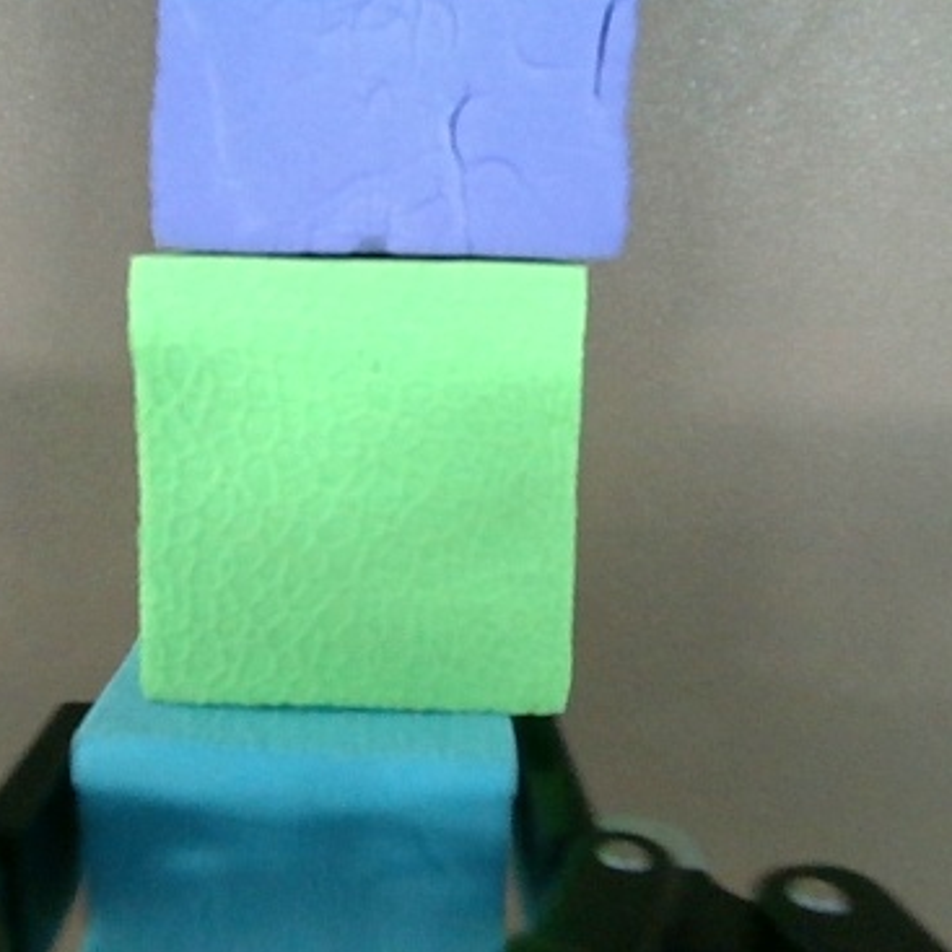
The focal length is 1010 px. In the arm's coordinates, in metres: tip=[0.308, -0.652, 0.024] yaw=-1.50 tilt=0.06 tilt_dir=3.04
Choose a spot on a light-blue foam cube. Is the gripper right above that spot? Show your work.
Light-blue foam cube: pixel (297, 885)
Spot straight below the gripper: (305, 782)
Offset right in the picture: about 0.001 m
Offset up in the picture: about 0.004 m
Picture right, in the arm's axes = (cos(yaw), sin(yaw)) = (cos(-1.50), sin(-1.50)) = (0.071, -0.997)
Picture up, in the arm's axes = (-sin(yaw), cos(yaw)) = (0.997, 0.071)
Move = offset right * picture right + offset up * picture up = 0.001 * (0.071, -0.997) + 0.004 * (0.997, 0.071) = (0.004, -0.001) m
Target = tip + move = (0.308, -0.652) + (0.004, -0.001) = (0.312, -0.653) m
Distance to move = sqrt(0.004^2 + (-0.001)^2) = 0.004 m
Lined up (within 0.02 m)? 0.004 < 0.02, so yes
